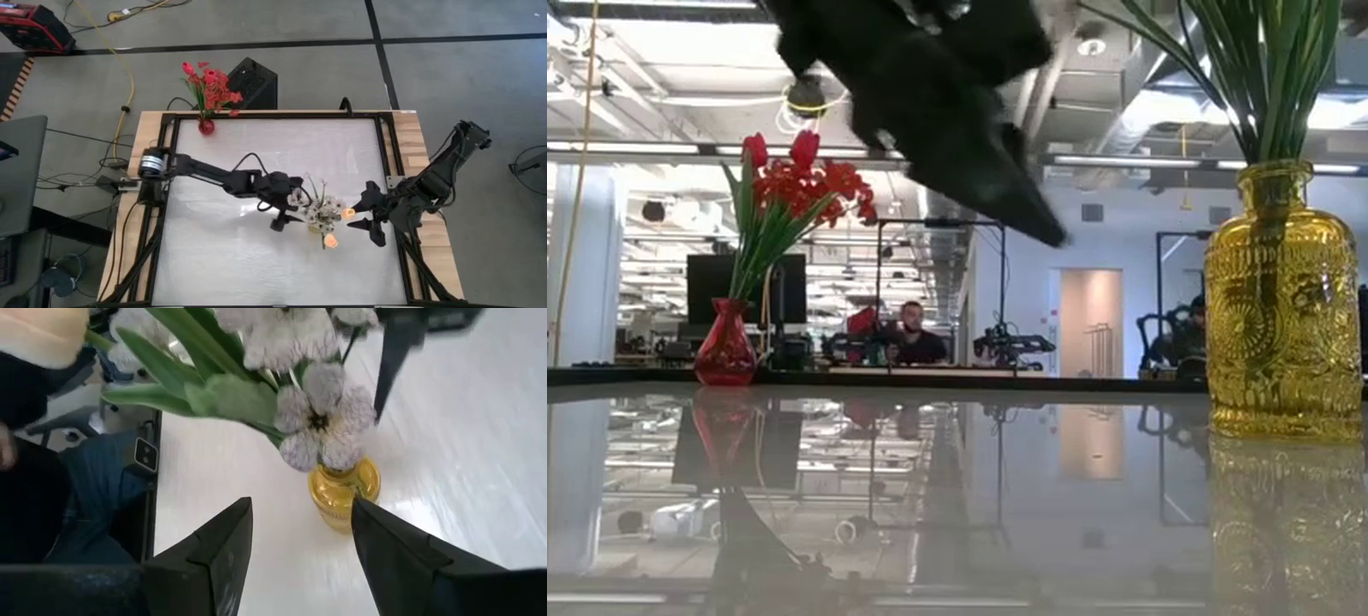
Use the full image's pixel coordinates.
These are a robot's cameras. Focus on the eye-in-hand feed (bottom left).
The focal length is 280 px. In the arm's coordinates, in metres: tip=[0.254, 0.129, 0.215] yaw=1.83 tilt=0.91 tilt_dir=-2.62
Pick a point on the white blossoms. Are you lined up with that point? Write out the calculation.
White blossoms: at (321, 414)
Going straight down, the gripper lands at: (354, 575)
Error right in the picture ≈ 0.013 m (measured in the arm's xy plane; from this camera angle, the point appears left of the landing spot)
Error up in the picture ≈ 0.022 m
Picture right, in the arm's axes = (cos(yaw), sin(yaw)) = (cos(1.83), sin(1.83)) = (-0.256, 0.967)
Picture up, in the arm's axes = (-sin(yaw), cos(yaw)) = (-0.967, -0.256)
Move = error right · picture right + error up · picture up = 0.013 · (-0.256, 0.967) + 0.022 · (-0.967, -0.256) = (-0.025, 0.007) m
Target = tip + move = (0.254, 0.129) + (-0.025, 0.007) = (0.229, 0.136) m
Distance to move = √((-0.025)² + 0.007²) = 0.026 m
Lined up (within 0.02 m)? 0.026 ≥ 0.02, so no
